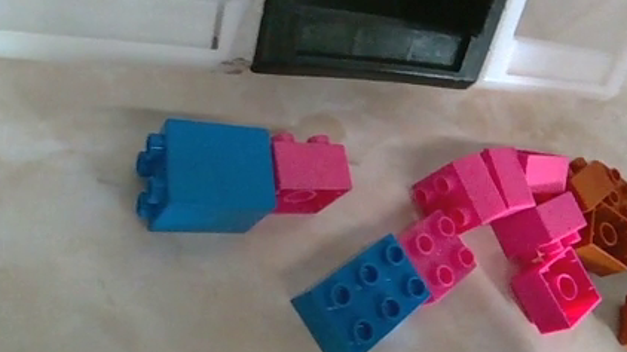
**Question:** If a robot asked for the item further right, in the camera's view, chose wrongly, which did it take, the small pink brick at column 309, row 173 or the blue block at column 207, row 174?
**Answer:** The blue block

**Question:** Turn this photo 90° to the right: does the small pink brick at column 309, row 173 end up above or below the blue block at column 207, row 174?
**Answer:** Below

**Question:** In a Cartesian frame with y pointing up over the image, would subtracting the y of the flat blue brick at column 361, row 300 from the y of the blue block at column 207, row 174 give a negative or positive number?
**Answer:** Positive

